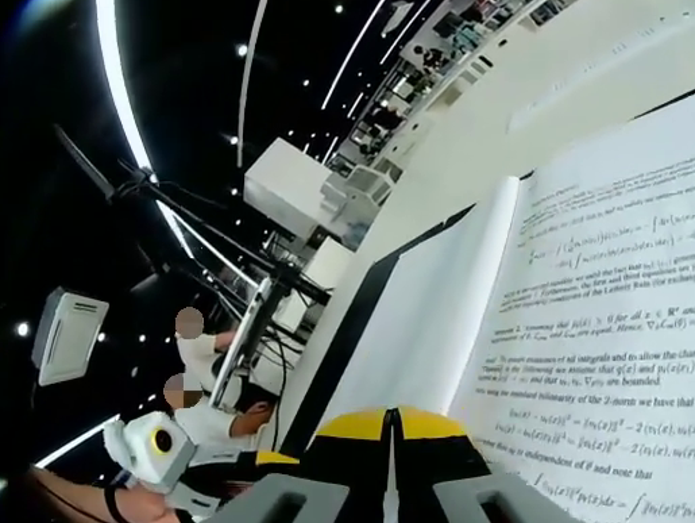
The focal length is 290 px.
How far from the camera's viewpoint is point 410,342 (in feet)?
0.58

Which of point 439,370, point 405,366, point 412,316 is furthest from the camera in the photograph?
point 412,316

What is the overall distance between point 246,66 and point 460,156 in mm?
3343

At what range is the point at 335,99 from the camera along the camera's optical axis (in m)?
5.00

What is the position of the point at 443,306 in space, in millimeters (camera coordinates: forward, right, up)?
(165, 58, -27)

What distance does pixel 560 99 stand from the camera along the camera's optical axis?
0.17m

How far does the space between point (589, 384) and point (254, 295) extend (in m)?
0.51

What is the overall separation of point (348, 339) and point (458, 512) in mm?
285

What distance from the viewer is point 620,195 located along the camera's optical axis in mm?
72

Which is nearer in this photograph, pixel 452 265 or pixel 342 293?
pixel 452 265

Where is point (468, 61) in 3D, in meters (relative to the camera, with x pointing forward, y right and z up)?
(1.735, 0.896, 1.652)

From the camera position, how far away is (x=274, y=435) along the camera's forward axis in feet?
1.19

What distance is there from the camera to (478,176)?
0.25m

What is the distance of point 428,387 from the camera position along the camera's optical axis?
128 millimetres

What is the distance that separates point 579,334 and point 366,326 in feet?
0.77

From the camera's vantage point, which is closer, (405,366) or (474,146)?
(405,366)

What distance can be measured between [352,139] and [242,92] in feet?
8.29

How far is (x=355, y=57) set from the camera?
4535 millimetres

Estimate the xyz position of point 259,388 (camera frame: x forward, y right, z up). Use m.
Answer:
(1.664, -0.593, -0.803)

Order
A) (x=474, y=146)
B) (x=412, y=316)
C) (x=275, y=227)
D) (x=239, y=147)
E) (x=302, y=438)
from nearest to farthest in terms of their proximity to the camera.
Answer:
(x=412, y=316)
(x=302, y=438)
(x=474, y=146)
(x=239, y=147)
(x=275, y=227)

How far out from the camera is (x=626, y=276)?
0.06 meters

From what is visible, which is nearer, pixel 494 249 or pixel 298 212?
pixel 494 249

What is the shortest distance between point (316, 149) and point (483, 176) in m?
5.60
